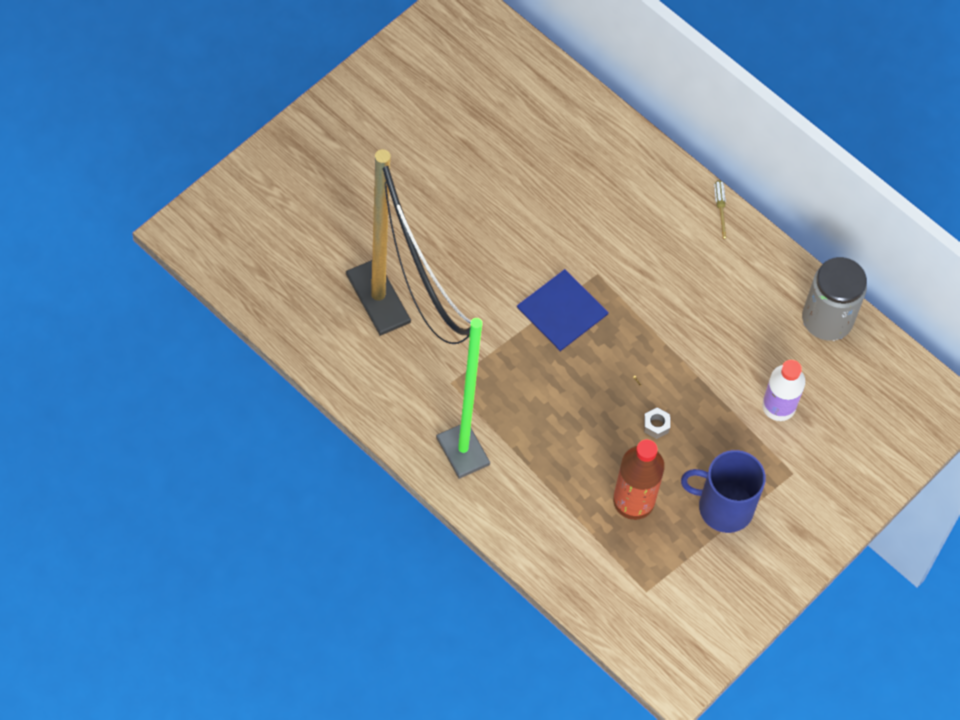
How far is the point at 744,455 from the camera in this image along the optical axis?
3856mm

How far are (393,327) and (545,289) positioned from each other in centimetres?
25.6

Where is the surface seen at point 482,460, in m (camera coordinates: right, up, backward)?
(0.004, -0.155, -3.933)

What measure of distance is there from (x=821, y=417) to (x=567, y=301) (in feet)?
1.457

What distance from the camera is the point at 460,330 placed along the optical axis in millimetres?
3661

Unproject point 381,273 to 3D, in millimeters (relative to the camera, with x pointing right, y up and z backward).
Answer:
(-154, 135, -3975)

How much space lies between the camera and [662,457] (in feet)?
12.539

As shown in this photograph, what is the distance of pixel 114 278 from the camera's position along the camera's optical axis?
4983mm

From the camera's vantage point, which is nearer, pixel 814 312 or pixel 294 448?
pixel 814 312

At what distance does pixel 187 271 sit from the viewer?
4.077m

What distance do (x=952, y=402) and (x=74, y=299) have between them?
5.917 ft

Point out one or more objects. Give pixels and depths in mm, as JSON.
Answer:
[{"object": "bottle", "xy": [639, 481], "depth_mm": 3798}, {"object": "nut", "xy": [660, 417], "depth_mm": 3988}]

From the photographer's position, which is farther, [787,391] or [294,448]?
[294,448]

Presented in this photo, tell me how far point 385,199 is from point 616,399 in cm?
52.0

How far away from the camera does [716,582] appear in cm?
387.6

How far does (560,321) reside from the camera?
406.2 centimetres

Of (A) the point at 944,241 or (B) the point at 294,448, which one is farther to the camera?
(B) the point at 294,448

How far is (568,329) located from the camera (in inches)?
159.69
